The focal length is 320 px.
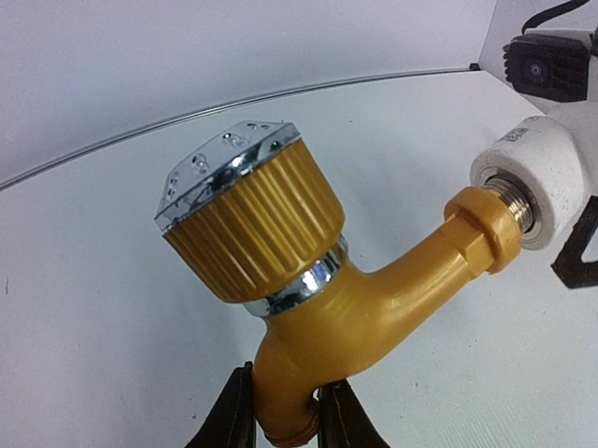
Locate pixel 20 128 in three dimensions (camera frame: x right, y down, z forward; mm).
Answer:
(-409, -136, 346)

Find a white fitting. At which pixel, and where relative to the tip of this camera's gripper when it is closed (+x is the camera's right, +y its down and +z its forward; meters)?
(537, 178), offset (0.071, -0.063, -0.021)

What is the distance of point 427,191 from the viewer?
1.140ft

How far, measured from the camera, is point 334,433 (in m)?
0.060

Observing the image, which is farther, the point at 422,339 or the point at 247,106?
the point at 247,106

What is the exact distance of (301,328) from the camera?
0.069m

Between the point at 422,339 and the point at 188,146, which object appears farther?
the point at 188,146

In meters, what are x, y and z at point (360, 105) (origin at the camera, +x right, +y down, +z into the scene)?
(0.106, -0.173, 0.461)

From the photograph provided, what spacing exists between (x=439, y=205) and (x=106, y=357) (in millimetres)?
369

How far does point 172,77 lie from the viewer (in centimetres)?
41.9

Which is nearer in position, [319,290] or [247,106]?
[319,290]

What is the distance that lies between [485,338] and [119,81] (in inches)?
21.34

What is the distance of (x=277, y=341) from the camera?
74mm

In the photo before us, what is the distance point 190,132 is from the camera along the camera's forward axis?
413mm

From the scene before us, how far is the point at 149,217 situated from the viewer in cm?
31.8

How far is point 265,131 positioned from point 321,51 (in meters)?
0.507

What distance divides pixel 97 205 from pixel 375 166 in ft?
1.100

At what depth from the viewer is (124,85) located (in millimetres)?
392
